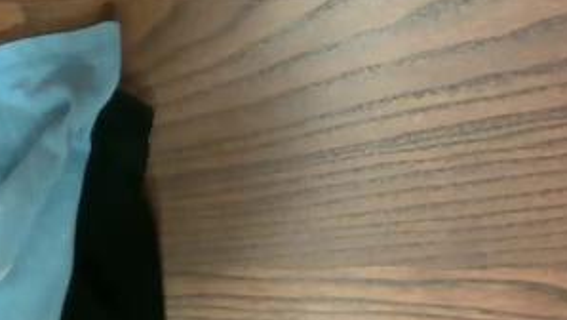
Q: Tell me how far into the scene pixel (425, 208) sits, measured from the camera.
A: 11.1 inches
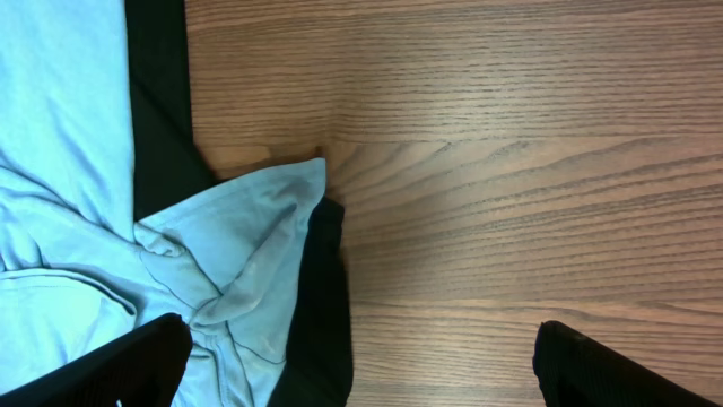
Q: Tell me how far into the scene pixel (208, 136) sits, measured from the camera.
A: 10.9 inches
